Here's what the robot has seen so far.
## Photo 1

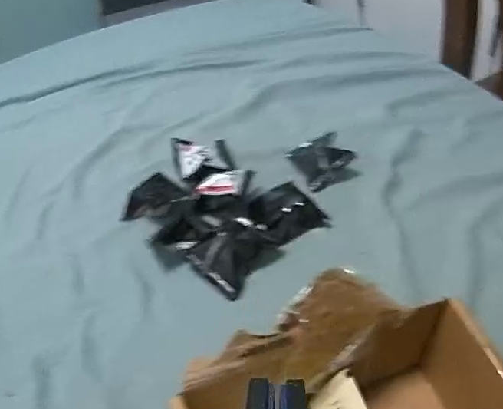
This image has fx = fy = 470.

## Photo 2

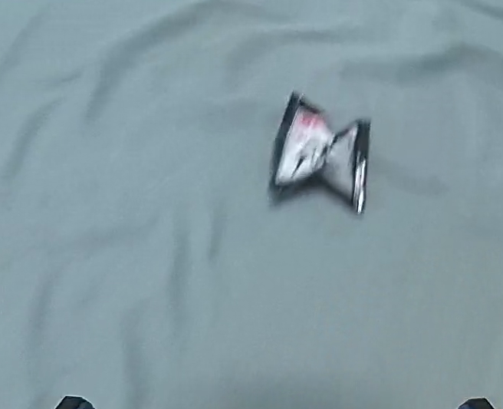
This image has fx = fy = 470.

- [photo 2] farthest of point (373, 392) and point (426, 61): Point (426, 61)
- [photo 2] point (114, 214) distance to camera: 25.3 cm
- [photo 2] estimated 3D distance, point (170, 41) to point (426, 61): 19.4 cm
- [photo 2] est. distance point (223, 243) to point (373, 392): 11.5 cm
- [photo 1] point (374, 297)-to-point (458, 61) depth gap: 44.0 cm
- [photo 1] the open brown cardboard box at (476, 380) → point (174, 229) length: 26.7 cm
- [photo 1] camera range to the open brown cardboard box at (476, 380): 24.3 cm
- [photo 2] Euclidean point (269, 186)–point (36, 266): 13.9 cm
